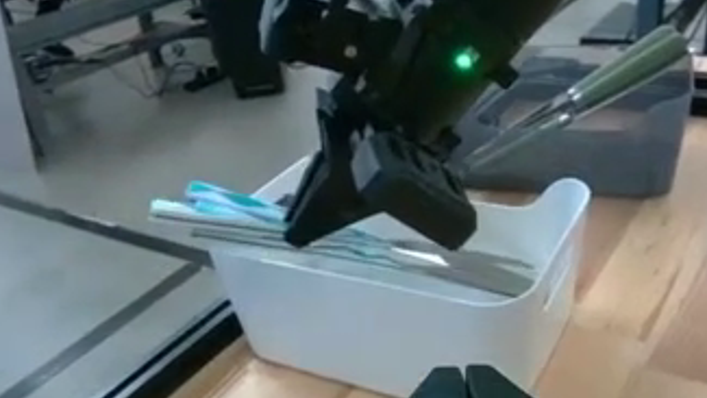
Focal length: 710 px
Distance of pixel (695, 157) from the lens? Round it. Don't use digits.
two feet
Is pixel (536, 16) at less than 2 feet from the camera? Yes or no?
yes
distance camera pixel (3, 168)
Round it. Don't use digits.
eleven feet
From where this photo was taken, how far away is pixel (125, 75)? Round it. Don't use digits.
fourteen feet
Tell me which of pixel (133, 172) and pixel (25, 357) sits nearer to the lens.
pixel (25, 357)
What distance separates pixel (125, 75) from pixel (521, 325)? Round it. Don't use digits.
fourteen feet
